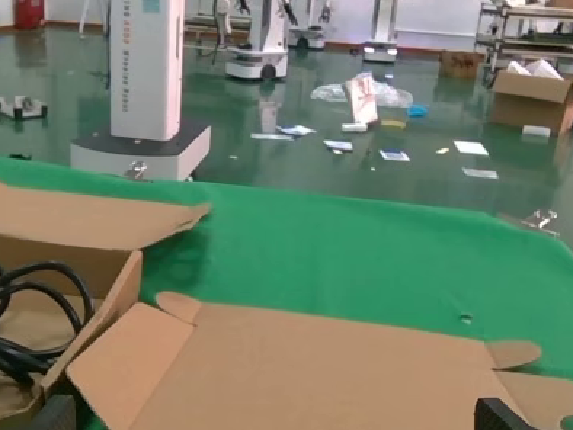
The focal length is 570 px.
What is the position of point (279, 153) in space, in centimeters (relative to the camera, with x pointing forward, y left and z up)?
(353.1, 4.6, 38.5)

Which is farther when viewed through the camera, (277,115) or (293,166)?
(277,115)

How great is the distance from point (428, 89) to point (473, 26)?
1.220 meters

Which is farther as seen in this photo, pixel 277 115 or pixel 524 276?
pixel 277 115

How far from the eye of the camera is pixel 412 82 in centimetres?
590.5

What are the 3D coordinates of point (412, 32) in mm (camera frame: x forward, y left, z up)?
(6356, -1390, 2034)

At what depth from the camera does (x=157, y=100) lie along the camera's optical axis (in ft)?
8.423

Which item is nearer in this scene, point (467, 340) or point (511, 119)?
point (467, 340)

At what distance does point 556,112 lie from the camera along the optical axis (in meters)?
4.402

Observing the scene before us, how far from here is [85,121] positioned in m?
3.888

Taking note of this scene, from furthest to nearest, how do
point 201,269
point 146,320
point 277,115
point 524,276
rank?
1. point 277,115
2. point 524,276
3. point 201,269
4. point 146,320

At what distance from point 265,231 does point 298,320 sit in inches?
7.56

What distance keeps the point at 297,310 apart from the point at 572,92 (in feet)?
14.715

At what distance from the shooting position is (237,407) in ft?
1.143

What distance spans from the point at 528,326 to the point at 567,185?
3.239 m

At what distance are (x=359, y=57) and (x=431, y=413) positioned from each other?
6.447 metres

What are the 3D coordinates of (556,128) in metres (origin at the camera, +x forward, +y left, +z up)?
(4.432, -2.016, 0.657)

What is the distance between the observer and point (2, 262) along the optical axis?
49.4 centimetres

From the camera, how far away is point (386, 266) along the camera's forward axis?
2.047 ft

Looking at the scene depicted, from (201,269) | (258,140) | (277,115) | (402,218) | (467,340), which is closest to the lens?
(467,340)

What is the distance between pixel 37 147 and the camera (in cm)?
334.3

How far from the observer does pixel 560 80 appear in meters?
4.282

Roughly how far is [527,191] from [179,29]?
6.903 feet
